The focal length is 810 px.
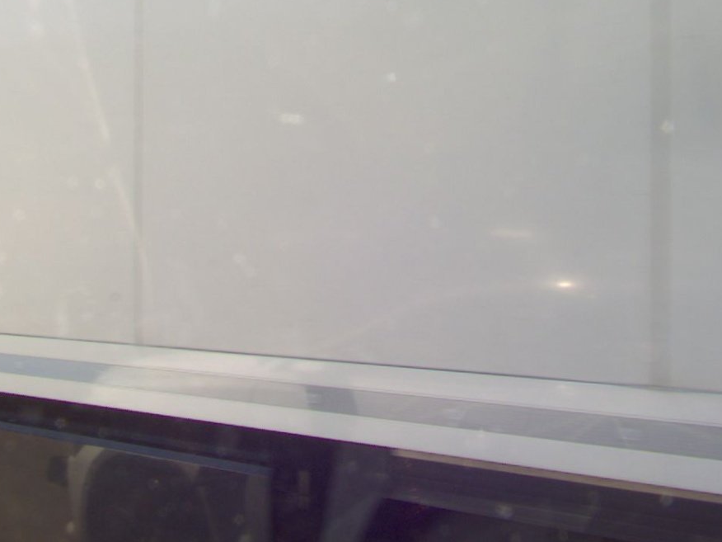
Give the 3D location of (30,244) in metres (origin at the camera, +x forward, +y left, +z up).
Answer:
(2.14, 0.91, 0.07)

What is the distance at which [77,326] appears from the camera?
79.9 inches

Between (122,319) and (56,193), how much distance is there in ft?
1.31

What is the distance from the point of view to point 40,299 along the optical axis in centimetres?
211

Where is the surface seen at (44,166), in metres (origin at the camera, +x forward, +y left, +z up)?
(2.09, 0.86, 0.26)

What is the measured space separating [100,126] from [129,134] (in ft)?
0.37

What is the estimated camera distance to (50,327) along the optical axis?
2070 mm

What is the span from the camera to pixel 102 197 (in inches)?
79.3

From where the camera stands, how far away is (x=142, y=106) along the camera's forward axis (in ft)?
6.37

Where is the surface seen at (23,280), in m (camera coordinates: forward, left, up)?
(2.13, 0.93, -0.02)

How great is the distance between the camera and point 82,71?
2036 mm

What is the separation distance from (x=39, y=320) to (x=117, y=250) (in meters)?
0.31

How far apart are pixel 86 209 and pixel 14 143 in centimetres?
33

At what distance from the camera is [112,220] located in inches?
78.3

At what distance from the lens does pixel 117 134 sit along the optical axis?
1971mm

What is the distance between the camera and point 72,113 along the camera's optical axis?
2051 millimetres

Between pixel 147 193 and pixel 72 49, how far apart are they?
43 centimetres
